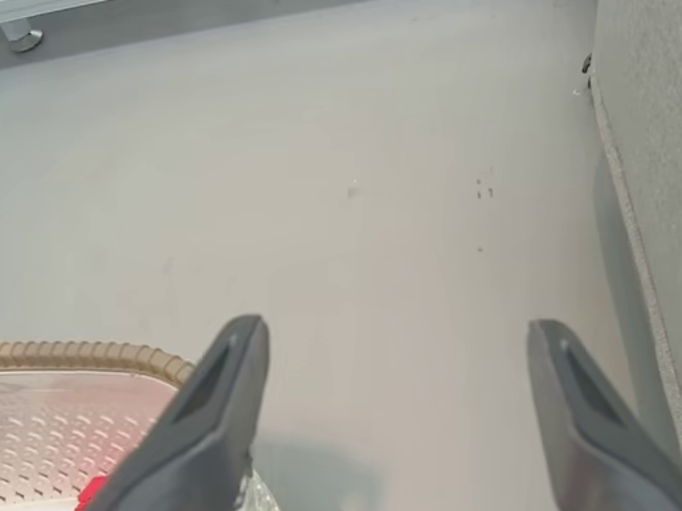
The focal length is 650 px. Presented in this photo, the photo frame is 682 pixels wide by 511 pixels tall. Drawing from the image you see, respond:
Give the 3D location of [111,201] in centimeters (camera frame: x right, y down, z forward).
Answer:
(-18.4, -4.3, 53.5)

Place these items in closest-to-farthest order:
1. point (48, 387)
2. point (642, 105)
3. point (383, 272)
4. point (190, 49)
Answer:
point (642, 105) < point (48, 387) < point (383, 272) < point (190, 49)

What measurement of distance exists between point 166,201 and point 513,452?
32.6 cm

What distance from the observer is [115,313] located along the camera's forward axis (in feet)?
1.53

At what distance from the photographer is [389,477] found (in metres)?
0.35

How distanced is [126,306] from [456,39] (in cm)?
34.7

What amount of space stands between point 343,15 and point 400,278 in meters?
0.31

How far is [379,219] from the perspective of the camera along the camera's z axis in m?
0.46

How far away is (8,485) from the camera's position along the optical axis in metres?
0.35

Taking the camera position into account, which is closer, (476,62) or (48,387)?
(48,387)

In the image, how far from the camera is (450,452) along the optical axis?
35.4 centimetres

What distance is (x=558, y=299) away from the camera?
391 mm

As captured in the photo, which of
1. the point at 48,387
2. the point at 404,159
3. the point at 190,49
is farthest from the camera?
the point at 190,49

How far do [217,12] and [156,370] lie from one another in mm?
496

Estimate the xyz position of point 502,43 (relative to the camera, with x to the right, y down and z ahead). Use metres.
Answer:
(0.135, -0.177, 0.542)

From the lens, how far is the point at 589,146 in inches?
17.87

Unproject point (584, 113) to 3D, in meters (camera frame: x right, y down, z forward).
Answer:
(0.180, -0.105, 0.473)

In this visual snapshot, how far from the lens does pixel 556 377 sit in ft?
0.31

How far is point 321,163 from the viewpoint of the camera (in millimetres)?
508

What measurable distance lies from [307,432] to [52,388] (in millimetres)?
151

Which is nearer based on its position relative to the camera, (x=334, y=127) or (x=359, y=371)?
(x=359, y=371)

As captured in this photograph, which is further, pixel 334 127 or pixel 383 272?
pixel 334 127

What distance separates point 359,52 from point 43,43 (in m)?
0.36
